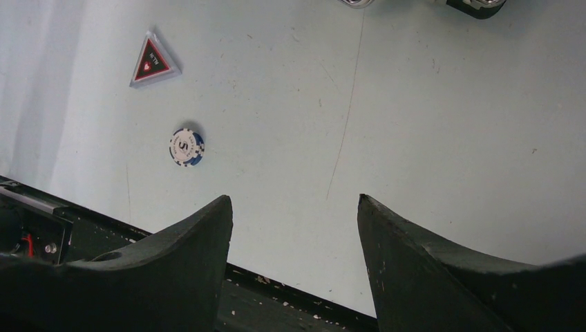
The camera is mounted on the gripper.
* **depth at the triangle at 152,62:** 35.2 cm
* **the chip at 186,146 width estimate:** 4.1 cm
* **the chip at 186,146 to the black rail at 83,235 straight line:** 20.4 cm
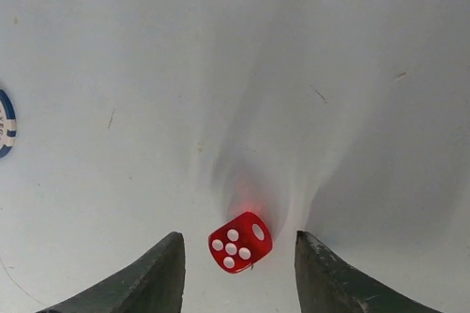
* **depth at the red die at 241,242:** 15.5 cm
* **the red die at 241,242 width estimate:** 2.5 cm
